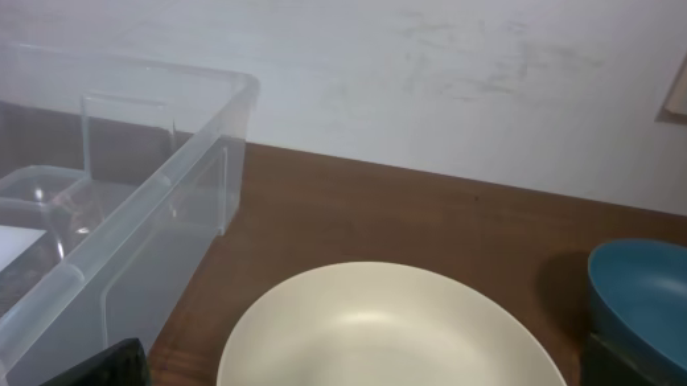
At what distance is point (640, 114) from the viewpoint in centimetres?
54.5

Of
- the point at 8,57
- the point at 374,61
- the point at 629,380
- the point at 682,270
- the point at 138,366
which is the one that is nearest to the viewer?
the point at 629,380

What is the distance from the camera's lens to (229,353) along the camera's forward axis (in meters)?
0.241

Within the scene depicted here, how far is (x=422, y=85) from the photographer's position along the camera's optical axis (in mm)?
571

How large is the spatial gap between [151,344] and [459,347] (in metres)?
0.217

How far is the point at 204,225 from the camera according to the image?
365 millimetres

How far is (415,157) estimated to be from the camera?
0.617 metres

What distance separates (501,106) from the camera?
1.859 feet

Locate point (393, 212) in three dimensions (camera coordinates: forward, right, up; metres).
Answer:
(0.502, 0.059, -0.023)

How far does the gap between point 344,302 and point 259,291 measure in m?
0.079

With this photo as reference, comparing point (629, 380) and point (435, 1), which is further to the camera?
point (435, 1)

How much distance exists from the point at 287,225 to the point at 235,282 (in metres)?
0.102

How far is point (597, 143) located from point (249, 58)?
48.6 centimetres

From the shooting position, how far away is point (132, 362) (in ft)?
0.297

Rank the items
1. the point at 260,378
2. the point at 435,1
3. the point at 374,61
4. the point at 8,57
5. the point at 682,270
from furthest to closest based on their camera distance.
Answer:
the point at 374,61 → the point at 435,1 → the point at 8,57 → the point at 682,270 → the point at 260,378

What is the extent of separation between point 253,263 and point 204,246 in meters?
0.045

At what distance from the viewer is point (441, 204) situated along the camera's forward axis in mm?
533

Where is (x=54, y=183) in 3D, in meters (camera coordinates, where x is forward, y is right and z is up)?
(0.470, -0.313, 0.011)

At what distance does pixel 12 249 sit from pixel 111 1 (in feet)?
1.217

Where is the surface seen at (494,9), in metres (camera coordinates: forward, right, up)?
(0.518, 0.184, 0.221)

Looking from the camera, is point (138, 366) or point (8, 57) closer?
point (138, 366)

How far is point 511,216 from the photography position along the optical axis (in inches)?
20.71

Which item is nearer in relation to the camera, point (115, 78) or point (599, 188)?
point (115, 78)
